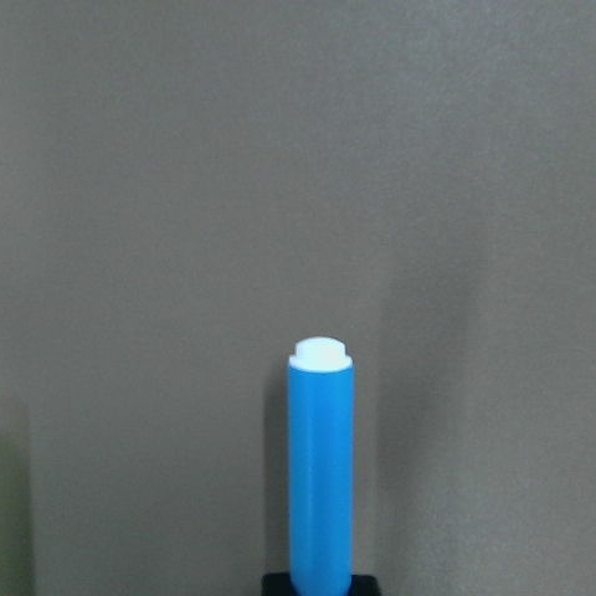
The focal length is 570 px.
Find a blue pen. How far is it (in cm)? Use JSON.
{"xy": [320, 365], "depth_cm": 13.8}
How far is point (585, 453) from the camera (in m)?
0.163
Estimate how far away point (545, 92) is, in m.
0.156
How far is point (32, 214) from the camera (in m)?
0.169
